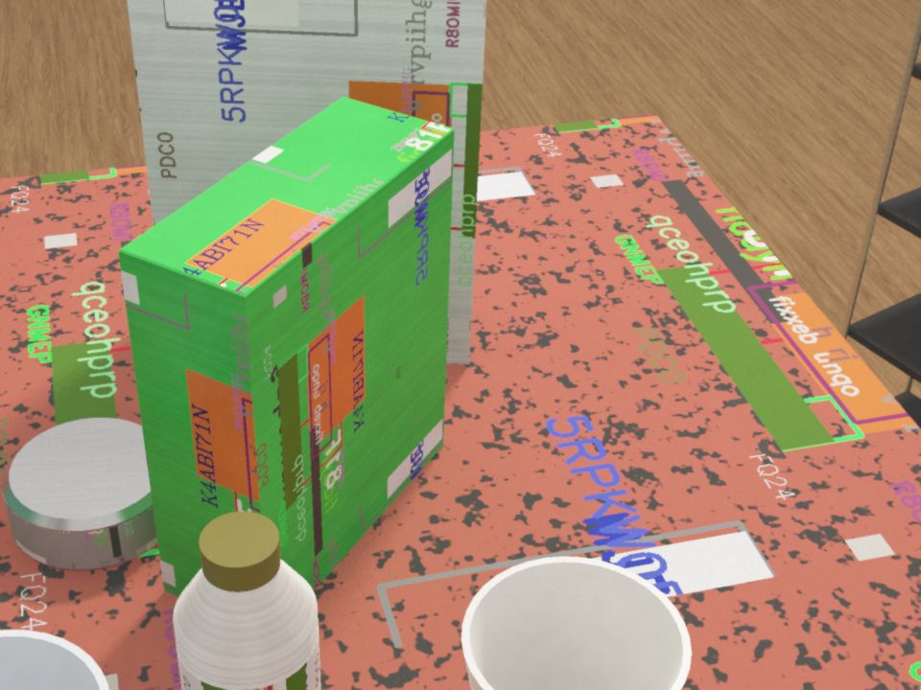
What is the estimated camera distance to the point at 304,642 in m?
0.53

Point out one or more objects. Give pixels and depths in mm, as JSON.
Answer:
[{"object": "box", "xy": [296, 337], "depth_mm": 574}, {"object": "bottle", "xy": [246, 613], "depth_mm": 514}]

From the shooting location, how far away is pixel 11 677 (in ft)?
1.70

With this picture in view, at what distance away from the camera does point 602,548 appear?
2.302 ft

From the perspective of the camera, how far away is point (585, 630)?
23.31 inches

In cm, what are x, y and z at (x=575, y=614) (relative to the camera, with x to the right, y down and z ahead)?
(5.0, 11.7, 59.0)

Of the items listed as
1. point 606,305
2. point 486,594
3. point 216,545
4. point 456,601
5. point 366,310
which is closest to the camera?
point 216,545

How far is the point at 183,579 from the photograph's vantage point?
653mm

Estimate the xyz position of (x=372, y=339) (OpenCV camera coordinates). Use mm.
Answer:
(-41, -2, 639)

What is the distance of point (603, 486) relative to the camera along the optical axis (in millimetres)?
740

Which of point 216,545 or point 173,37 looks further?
point 173,37

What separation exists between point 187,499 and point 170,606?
7.3 centimetres

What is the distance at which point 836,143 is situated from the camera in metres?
2.96

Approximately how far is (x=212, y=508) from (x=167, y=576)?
0.07 meters

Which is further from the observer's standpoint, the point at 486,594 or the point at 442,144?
the point at 442,144

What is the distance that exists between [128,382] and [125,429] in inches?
3.66

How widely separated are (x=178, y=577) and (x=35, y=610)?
71 mm

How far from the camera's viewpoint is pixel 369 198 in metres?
0.59
